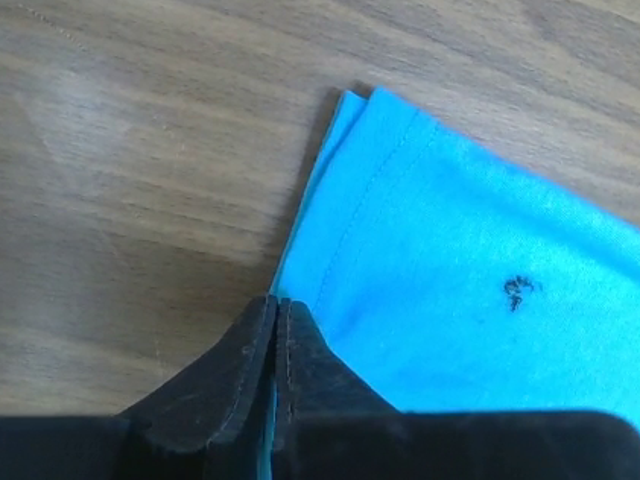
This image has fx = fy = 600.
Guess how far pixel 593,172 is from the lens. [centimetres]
17.4 cm
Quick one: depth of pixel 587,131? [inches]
6.7 in
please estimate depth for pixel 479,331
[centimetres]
17.4 cm
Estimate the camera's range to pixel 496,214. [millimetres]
165 mm
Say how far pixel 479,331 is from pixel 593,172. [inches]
2.2 in
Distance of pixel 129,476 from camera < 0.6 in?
no
